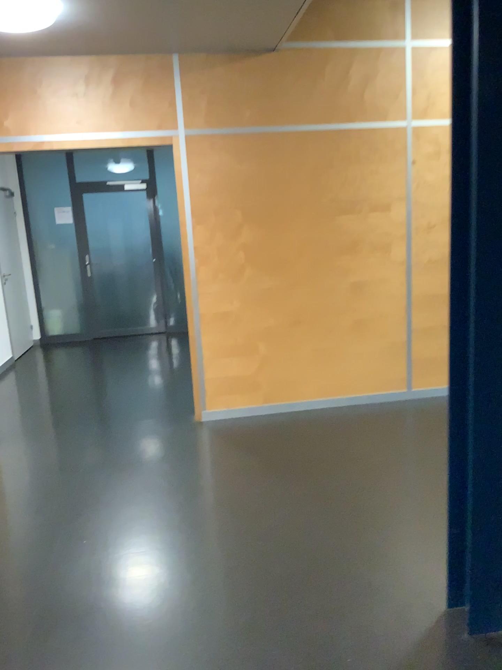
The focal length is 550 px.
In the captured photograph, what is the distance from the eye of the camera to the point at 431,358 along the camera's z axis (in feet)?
14.3

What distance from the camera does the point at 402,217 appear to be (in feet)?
13.6

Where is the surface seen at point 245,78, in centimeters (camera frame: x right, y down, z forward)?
(-3, -172, 382)

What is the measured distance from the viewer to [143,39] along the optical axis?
3.28m

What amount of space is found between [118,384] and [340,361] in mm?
1989

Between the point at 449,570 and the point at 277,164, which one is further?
the point at 277,164

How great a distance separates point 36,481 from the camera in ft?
11.0

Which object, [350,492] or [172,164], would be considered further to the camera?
[172,164]

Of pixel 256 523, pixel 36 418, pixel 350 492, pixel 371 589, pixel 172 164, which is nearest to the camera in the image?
pixel 371 589

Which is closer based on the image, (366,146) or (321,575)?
(321,575)

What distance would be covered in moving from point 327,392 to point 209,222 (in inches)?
62.3

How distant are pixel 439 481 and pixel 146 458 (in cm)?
177

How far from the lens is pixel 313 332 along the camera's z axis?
420cm

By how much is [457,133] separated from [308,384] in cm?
281

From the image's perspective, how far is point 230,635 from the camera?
1911mm

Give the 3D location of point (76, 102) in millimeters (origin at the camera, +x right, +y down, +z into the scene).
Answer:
(-1154, -1493, 3668)

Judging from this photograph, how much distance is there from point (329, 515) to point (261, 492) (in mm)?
442

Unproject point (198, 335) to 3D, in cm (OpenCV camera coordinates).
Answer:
(-38, 5, 407)

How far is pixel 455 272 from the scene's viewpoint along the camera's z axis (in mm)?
1769

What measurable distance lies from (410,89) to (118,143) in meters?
2.11

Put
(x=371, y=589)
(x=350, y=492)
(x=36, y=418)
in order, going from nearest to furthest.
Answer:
(x=371, y=589), (x=350, y=492), (x=36, y=418)

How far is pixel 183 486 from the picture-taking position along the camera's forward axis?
3143mm

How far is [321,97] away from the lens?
12.8ft
